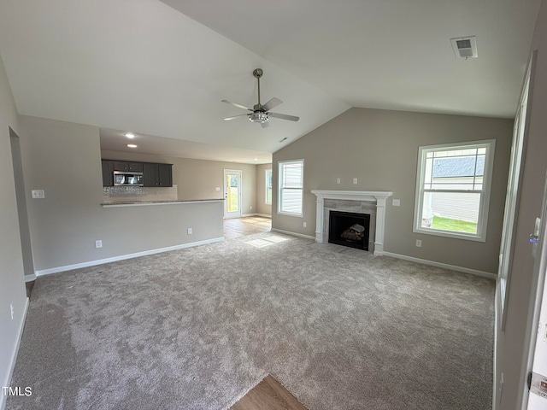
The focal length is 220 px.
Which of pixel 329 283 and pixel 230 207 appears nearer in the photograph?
pixel 329 283

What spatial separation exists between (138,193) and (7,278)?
5.35 m

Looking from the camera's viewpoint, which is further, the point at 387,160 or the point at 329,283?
the point at 387,160

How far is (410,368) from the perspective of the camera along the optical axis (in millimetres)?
1739

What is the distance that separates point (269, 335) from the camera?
2098mm

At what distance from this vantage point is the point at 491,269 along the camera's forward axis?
3432mm

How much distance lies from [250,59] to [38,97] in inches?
110

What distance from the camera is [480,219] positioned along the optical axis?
137 inches

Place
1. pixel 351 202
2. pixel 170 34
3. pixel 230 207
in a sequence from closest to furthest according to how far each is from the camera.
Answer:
pixel 170 34 → pixel 351 202 → pixel 230 207

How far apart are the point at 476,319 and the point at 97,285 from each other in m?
4.63

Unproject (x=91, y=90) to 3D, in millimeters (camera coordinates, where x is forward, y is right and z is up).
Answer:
(2971, -2400, 1507)

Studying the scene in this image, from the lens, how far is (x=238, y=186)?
9.41 metres

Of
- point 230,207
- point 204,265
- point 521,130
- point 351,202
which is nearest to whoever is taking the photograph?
point 521,130

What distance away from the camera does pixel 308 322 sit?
2299 mm

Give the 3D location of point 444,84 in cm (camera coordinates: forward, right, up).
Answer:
(254, 193, 137)

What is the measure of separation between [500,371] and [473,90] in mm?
2717

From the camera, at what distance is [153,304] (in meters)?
2.61

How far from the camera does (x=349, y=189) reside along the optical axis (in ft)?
16.3

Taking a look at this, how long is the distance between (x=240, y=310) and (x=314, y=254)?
238 cm

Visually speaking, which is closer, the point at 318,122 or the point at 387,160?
the point at 387,160

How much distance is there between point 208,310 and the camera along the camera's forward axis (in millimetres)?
2502

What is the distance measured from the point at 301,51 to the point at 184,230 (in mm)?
4032

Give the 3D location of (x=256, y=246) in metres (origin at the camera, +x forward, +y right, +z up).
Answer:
(5.08, -0.38, -0.94)
